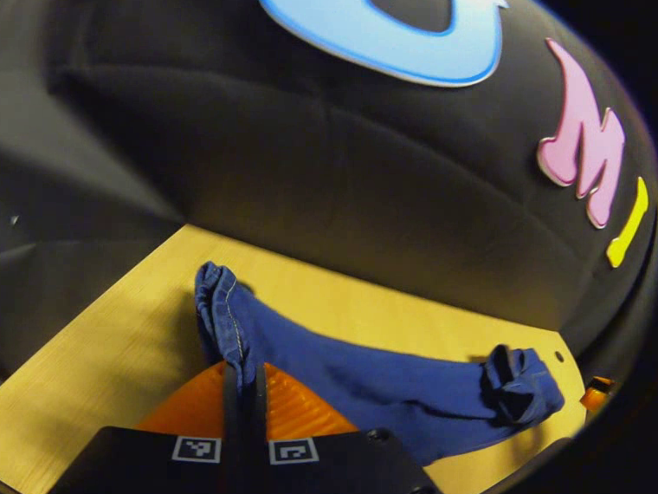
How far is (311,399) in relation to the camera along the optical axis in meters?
0.10

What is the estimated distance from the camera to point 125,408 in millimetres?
125

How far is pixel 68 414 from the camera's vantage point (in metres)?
0.09

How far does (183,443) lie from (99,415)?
5.60 inches

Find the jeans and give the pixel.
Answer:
[371,375]

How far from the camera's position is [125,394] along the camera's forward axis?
0.440 feet

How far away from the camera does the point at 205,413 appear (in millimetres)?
77

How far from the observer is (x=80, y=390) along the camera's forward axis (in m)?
0.12

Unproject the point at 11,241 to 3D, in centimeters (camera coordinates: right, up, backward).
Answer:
(-42.4, 0.5, -18.7)

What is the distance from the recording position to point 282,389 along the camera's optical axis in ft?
0.35

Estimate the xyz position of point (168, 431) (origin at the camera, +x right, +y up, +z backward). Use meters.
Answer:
(-0.046, -0.071, -0.061)

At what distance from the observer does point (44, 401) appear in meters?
0.09
